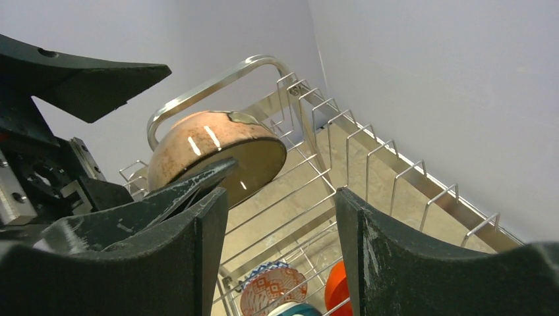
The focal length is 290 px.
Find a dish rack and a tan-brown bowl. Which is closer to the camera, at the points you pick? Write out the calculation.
Dish rack: pixel (292, 237), depth ~ 58.7 cm
Tan-brown bowl: pixel (216, 135), depth ~ 20.6 cm
Depths: 20.6 < 58.7
Answer: tan-brown bowl
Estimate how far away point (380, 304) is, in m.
0.082
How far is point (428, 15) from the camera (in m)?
0.431
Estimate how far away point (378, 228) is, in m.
0.089
